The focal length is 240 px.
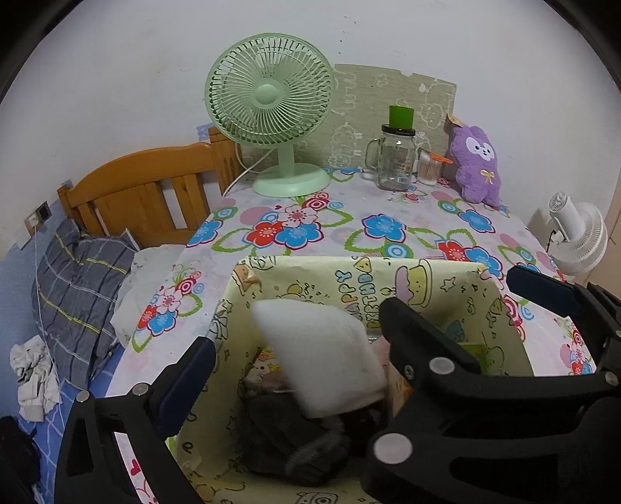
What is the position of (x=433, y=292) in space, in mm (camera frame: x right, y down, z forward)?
(95, 17, 172)

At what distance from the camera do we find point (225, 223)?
398 mm

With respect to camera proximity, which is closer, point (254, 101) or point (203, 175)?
point (254, 101)

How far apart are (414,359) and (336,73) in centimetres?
60.6

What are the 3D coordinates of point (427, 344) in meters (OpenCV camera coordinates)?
(0.037, 0.023, 0.068)

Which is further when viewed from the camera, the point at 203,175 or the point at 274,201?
the point at 203,175

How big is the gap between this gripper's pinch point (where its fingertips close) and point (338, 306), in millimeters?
58

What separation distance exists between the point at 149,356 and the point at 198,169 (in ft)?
1.765

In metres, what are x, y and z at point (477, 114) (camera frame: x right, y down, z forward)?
(0.443, -0.423, 0.422)

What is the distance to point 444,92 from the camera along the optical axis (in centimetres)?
40.5

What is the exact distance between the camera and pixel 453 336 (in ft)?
0.594

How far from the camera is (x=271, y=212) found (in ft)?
1.366

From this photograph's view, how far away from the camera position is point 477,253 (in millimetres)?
318

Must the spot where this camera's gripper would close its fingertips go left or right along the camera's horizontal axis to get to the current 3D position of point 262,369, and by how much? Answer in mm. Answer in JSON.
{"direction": "left", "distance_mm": 34}

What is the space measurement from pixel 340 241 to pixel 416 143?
1.345 feet

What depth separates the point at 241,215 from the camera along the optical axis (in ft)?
1.357

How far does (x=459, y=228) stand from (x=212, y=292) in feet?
1.355

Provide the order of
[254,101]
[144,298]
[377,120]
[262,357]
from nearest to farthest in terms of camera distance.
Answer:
[262,357]
[254,101]
[144,298]
[377,120]

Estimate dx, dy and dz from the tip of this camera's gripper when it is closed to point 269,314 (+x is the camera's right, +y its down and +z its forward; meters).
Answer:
(-0.018, -0.016, -0.031)

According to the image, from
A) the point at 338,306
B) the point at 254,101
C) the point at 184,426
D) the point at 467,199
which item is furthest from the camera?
the point at 467,199

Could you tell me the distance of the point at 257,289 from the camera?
17.6cm

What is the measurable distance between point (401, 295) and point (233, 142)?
0.552 m

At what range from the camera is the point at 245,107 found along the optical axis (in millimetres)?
300

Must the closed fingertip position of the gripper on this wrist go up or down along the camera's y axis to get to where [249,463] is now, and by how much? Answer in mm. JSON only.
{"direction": "down", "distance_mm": 93}

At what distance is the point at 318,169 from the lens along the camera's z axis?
20.30 inches

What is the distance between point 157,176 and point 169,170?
0.054 metres

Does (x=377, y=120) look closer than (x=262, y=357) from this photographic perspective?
No
